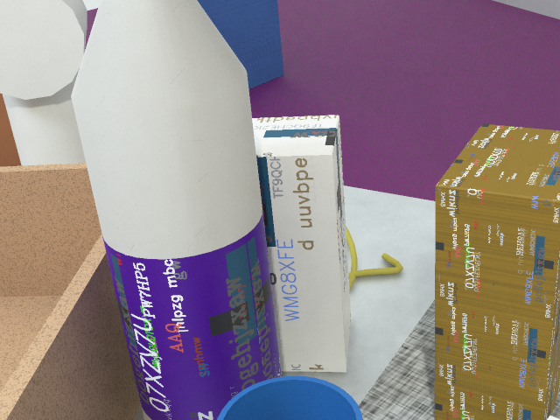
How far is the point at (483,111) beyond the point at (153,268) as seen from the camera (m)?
~2.552 metres
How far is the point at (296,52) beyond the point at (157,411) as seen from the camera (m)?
~3.525 metres
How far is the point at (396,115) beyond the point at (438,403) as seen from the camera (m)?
~2.518 metres
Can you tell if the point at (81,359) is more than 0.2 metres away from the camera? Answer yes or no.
Yes
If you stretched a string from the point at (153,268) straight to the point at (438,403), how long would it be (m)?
~0.204 metres
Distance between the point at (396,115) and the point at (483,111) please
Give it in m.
~0.335 metres
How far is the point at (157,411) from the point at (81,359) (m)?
~0.053 metres
